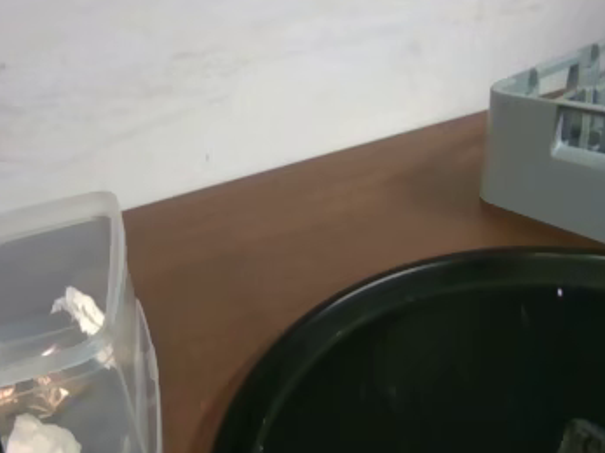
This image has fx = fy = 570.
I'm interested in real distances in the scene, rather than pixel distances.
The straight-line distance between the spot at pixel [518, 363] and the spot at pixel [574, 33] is 577 millimeters.
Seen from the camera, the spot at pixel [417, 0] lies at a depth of 654 millimeters.
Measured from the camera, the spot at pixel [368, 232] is 507 millimeters away.
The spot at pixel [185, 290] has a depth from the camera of 463 millimeters.
